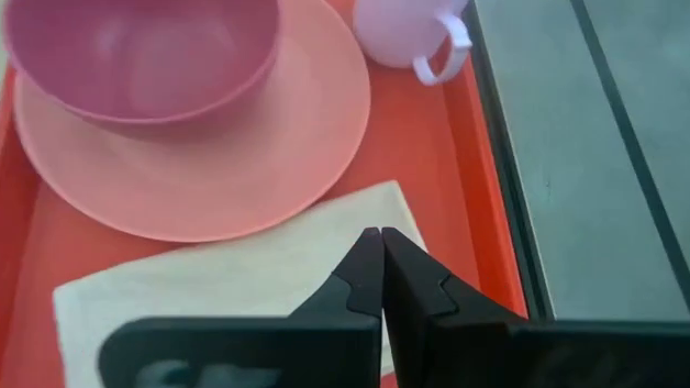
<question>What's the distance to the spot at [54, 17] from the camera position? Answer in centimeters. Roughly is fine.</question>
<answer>Depth: 22 cm.</answer>
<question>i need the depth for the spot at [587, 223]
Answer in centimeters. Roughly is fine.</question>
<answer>I'd say 134 cm.</answer>
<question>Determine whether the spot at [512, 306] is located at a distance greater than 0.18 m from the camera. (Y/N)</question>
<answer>Y.</answer>
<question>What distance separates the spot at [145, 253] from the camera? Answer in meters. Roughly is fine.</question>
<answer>Maybe 0.24 m.</answer>
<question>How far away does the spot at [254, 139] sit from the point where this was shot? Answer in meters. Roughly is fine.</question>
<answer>I'd say 0.28 m.</answer>
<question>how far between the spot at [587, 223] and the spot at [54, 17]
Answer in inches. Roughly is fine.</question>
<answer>roughly 62 in</answer>
